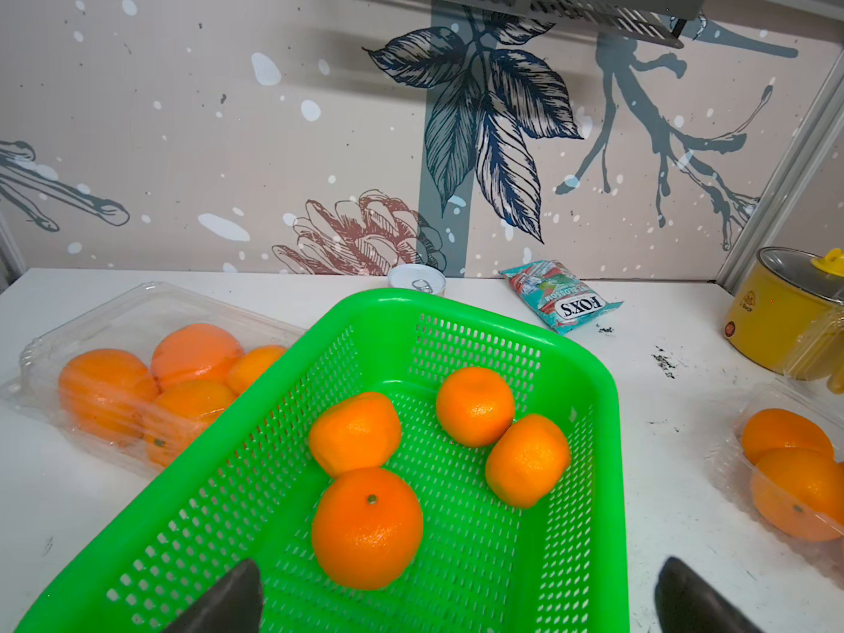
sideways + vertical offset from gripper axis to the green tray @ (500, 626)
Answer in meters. 0.031 m right and 0.202 m down
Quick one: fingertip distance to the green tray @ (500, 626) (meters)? 0.231 m
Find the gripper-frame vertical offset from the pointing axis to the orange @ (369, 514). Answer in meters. 0.124 m down
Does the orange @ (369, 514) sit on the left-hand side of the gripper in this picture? yes
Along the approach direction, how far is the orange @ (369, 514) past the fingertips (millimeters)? 130 mm
